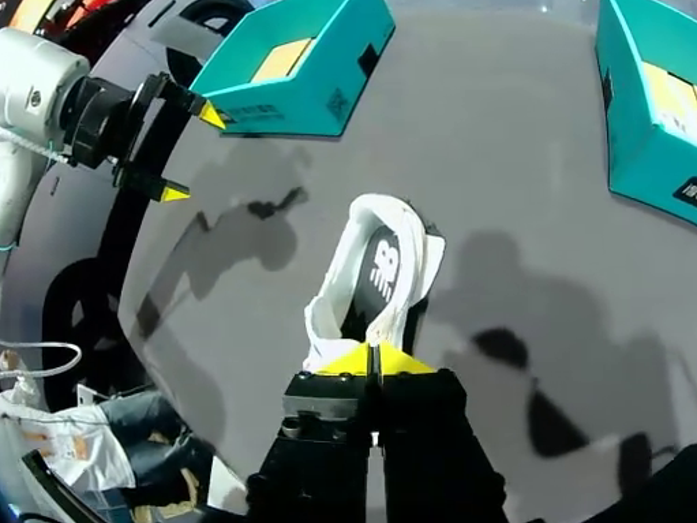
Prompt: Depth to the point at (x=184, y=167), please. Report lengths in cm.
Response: approximately 65.8 cm

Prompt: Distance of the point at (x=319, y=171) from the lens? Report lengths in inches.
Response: approximately 17.0 in

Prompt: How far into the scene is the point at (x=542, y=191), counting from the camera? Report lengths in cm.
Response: approximately 27.8 cm

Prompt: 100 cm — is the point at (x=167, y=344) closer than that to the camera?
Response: yes

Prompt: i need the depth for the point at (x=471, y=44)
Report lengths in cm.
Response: approximately 35.4 cm

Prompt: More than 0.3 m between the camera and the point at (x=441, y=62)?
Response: yes

